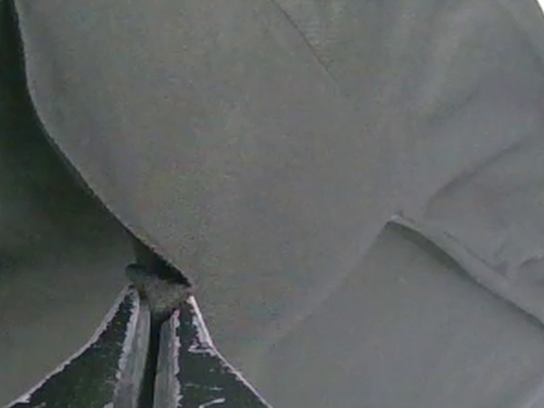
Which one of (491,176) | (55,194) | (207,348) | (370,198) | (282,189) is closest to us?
(207,348)

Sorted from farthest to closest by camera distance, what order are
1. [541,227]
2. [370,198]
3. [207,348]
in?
1. [541,227]
2. [370,198]
3. [207,348]

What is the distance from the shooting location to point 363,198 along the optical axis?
0.284m

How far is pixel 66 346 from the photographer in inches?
8.57

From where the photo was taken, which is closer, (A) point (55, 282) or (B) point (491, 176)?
(A) point (55, 282)

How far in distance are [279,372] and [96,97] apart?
0.506ft

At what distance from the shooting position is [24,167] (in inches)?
7.35

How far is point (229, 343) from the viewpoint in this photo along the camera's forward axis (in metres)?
0.264

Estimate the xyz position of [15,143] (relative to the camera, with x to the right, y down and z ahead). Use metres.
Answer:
(-0.068, -0.016, 0.183)

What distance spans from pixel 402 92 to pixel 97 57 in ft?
0.428

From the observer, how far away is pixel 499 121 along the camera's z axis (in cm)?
33.4

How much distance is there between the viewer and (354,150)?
271 mm

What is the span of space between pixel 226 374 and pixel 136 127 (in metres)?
0.125

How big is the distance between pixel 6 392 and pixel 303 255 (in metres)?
0.117

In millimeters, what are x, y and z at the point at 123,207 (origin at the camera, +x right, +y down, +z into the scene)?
(-45, 1, 213)

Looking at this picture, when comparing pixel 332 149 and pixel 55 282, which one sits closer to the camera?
pixel 55 282

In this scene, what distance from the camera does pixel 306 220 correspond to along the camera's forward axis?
0.266m

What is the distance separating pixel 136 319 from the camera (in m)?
0.118

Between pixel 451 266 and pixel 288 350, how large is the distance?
0.111 metres

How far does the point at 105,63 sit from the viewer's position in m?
0.194

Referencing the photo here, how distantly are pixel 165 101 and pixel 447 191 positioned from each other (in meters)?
0.161

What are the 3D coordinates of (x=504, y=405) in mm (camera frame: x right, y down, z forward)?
(150, 131, 482)
